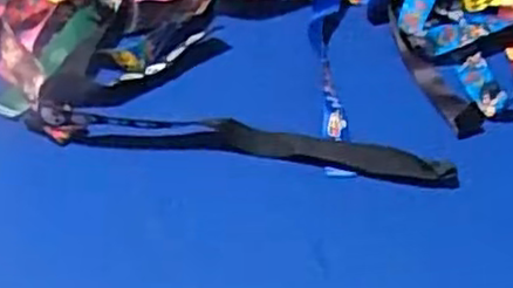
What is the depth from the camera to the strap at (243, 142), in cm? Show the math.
Edge pixels: (28, 116), (455, 169)
True size across the view ~ 26.3 cm
Apparent size = sqrt((455 - 28)**2 + (169 - 116)**2) = 430 px
Focal length ~ 810 px
Depth = focal length * true size / apparent size = 810 * 26.3 / 430 = 49.5 cm
